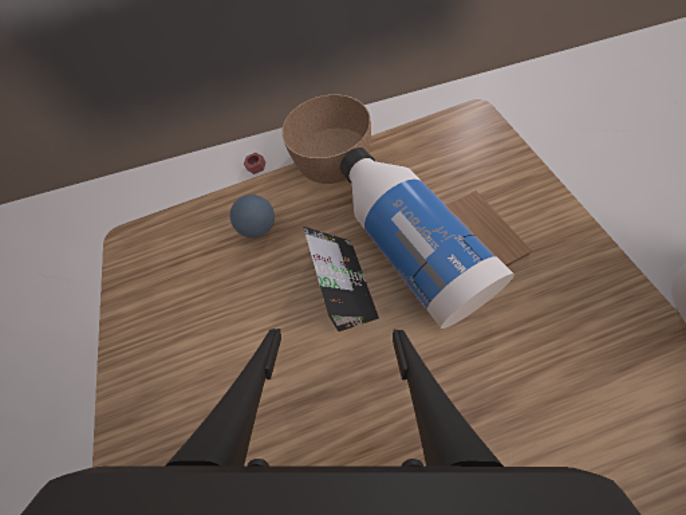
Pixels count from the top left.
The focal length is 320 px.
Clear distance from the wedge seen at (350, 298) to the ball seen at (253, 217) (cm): 4.4 centimetres
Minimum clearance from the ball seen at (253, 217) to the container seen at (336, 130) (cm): 4.8 centimetres
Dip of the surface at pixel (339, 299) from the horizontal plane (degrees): 53 deg
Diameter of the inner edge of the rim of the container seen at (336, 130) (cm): 8.4 centimetres
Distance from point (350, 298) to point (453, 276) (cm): 7.8 centimetres
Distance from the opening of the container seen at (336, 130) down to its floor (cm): 3.7 centimetres
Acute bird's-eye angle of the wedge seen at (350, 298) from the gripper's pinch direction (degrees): 73 deg
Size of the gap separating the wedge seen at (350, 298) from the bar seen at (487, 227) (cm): 8.9 centimetres
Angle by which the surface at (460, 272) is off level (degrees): 14 deg
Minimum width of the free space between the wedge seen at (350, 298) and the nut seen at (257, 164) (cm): 12.2 centimetres
